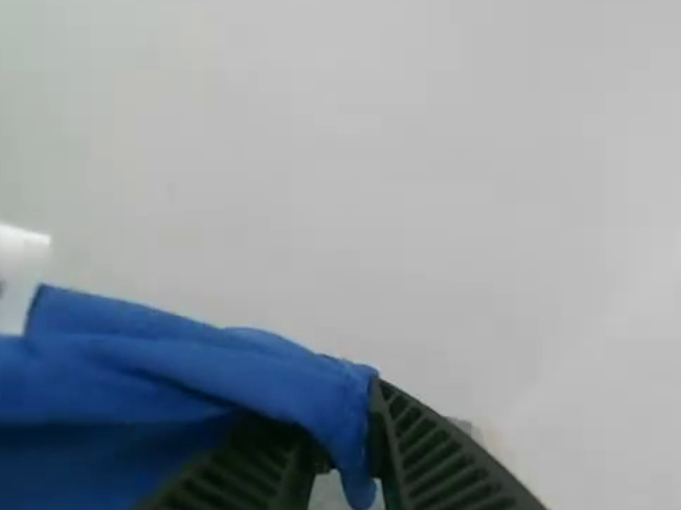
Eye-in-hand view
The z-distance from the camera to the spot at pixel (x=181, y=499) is 9 cm.
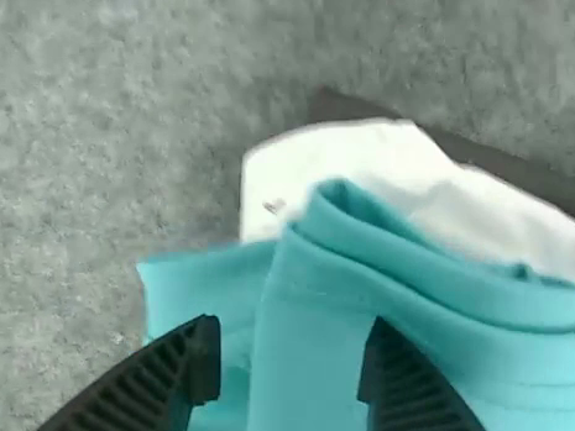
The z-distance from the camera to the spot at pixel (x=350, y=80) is 18 cm.
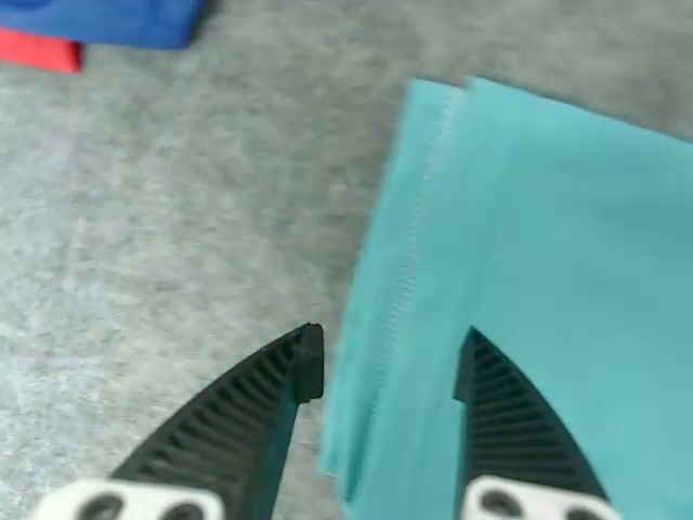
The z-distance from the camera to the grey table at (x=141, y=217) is 17 cm.
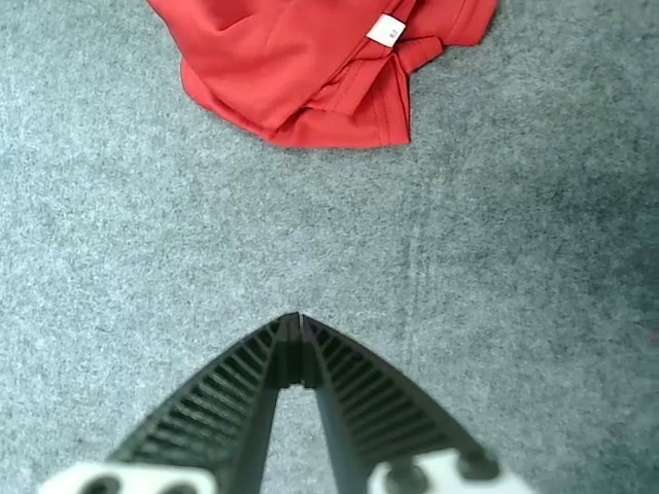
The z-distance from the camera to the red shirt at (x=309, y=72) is 26 cm.
